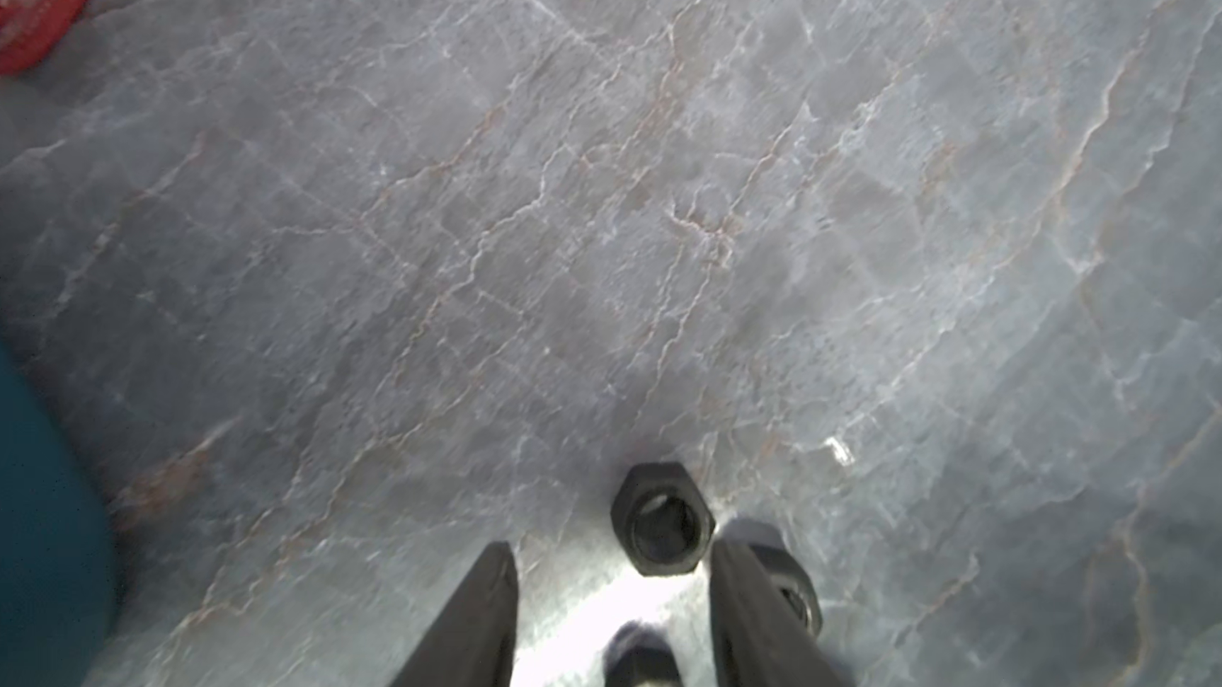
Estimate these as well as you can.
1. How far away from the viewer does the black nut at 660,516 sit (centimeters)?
I'd say 12.8 centimeters.
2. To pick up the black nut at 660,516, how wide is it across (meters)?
It measures about 0.023 meters.
